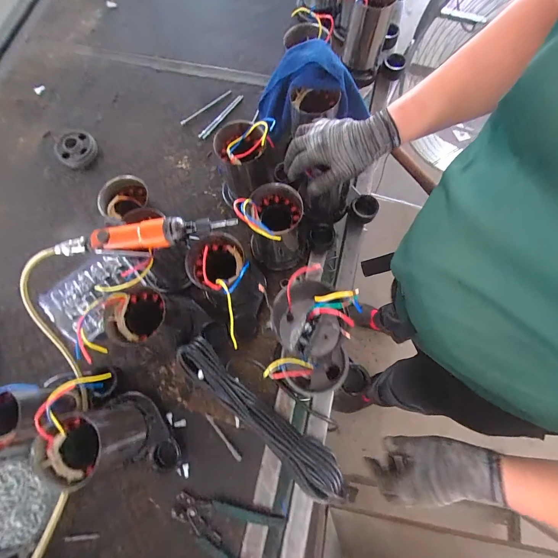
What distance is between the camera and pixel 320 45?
0.561 meters

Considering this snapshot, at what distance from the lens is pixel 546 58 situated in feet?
0.776

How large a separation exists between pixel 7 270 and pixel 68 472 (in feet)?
1.648

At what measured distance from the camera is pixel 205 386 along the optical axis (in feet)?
1.751

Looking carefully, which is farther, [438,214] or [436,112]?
[436,112]

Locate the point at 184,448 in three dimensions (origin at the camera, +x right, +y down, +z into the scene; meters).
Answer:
(-0.169, 0.303, 0.545)

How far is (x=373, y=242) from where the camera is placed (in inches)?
58.18

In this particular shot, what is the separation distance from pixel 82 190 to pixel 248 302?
0.497 m

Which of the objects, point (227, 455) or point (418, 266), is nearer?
point (418, 266)

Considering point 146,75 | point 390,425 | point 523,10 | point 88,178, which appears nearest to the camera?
point 523,10

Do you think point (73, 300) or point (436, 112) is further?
point (73, 300)

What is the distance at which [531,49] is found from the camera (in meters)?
0.376

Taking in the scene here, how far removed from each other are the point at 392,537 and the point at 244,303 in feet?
2.291

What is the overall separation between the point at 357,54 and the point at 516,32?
1.365ft

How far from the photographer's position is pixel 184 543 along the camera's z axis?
0.503m

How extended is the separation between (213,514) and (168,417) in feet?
0.576

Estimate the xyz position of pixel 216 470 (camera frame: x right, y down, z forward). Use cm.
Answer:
(-11.0, 33.8, 53.9)

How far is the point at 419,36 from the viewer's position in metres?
0.902

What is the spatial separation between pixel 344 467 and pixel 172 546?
89.4 cm

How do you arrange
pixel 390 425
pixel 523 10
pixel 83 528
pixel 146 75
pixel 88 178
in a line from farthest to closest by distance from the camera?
pixel 390 425
pixel 146 75
pixel 88 178
pixel 83 528
pixel 523 10

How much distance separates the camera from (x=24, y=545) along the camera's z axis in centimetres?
49.7

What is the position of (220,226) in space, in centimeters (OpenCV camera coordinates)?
(-8.8, -7.9, 46.0)

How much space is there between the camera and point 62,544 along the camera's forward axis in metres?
0.506
